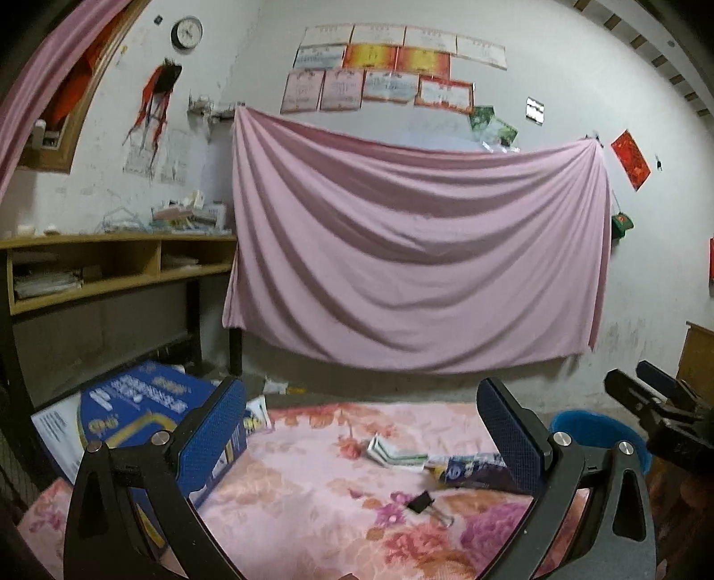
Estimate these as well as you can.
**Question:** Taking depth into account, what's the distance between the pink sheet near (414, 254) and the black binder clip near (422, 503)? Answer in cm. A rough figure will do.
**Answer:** 99 cm

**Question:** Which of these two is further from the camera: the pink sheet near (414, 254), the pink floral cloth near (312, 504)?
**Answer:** the pink sheet

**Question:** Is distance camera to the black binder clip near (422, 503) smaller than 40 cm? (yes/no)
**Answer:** yes

